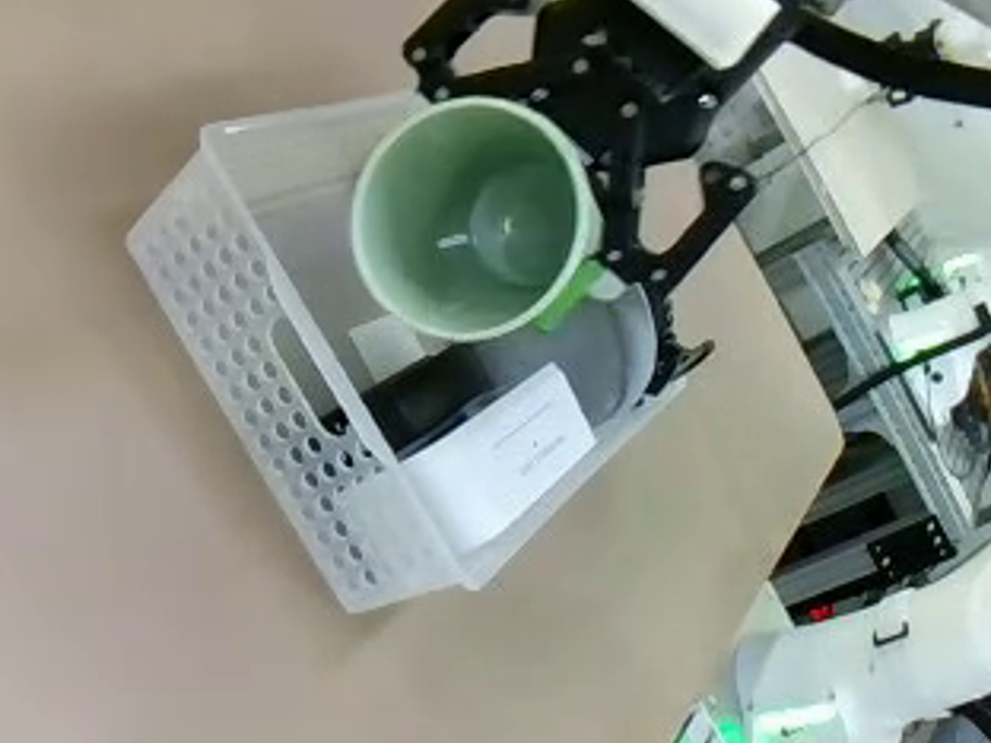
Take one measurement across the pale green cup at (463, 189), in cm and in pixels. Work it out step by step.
Actual size: about 9.0 cm
Edge pixels: (441, 103), (501, 330)
Apparent size = sqrt((501 - 441)^2 + (330 - 103)^2) = 235 px
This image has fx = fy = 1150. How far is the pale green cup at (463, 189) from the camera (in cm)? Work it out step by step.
Distance from the camera = focal length * actual size / apparent size = 1150 * 9.0 / 235 = 44.0 cm
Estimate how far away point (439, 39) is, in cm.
43.5
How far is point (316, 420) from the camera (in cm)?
45.7
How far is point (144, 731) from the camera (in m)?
0.396
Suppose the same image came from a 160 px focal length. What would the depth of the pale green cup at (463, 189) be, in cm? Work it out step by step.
Distance from the camera = focal length * actual size / apparent size = 160 * 9.0 / 235 = 6.1 cm
